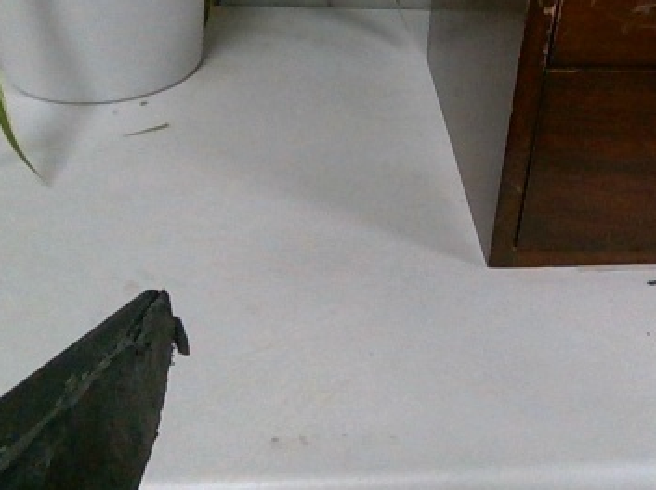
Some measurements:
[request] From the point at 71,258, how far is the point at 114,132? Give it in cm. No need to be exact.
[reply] 13 cm.
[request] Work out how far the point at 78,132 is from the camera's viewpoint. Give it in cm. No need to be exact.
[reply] 49 cm.
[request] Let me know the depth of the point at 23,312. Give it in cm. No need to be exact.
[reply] 36 cm.
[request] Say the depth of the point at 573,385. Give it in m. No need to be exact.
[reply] 0.32 m.
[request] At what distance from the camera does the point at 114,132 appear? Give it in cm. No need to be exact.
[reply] 49 cm.
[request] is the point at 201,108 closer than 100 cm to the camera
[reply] Yes.
